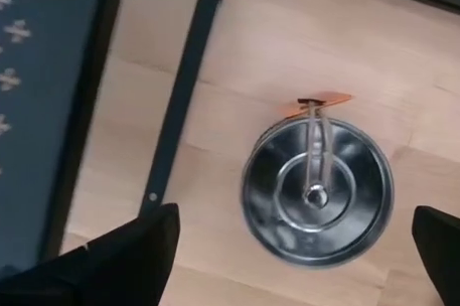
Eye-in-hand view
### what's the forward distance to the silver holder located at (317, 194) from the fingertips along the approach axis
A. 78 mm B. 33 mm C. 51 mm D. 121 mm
C

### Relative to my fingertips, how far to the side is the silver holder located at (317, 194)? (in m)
right by 0.013 m

